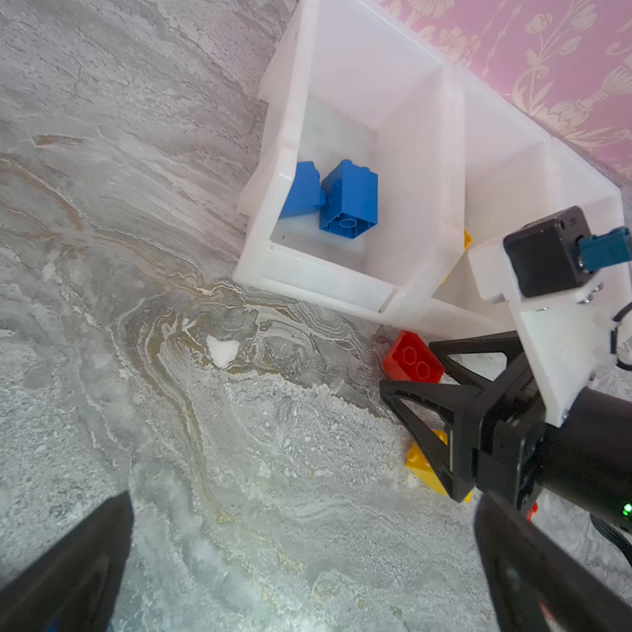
| tool-frame up/down offset to the containers at column 420, row 180 (cm) | 5 up |
| lateral correction for the containers at column 420, row 180 | right |
| the containers at column 420, row 180 depth value (cm) | 25 |
